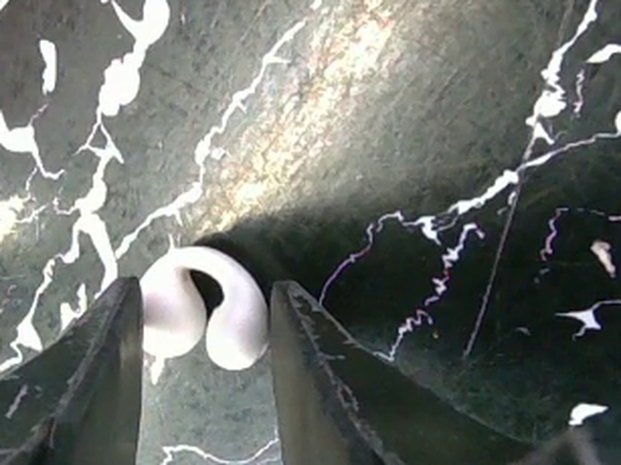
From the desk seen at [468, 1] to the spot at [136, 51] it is 2.6 inches.
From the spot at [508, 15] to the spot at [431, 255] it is 1.6 inches.
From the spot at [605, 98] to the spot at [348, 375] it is 2.3 inches.
